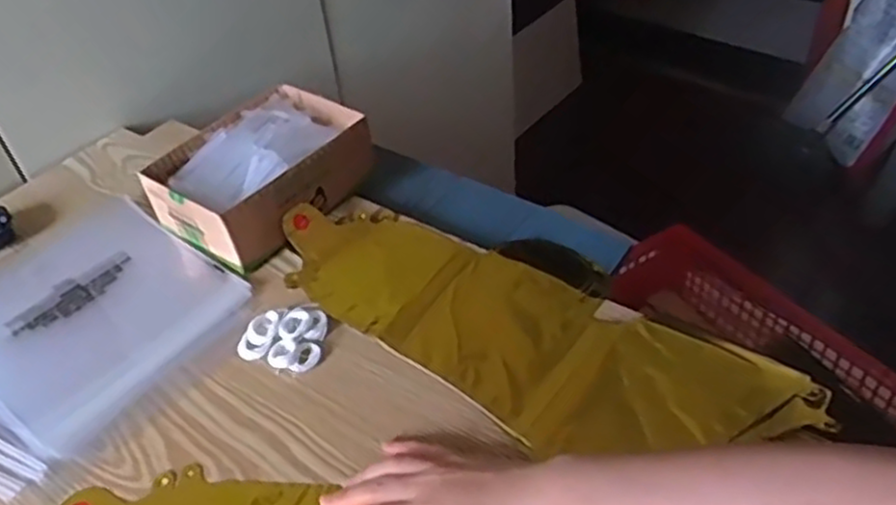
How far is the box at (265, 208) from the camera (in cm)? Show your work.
Opposite edges: (173, 233), (357, 110)
Physical size ≈ 21.0 cm
Apparent size = √((357 − 173)² + (233 − 110)²) = 221 px
Focal length ≈ 740 px
Distance from the camera = focal length × physical size / apparent size = 740 × 21.0 / 221 = 70.3 cm
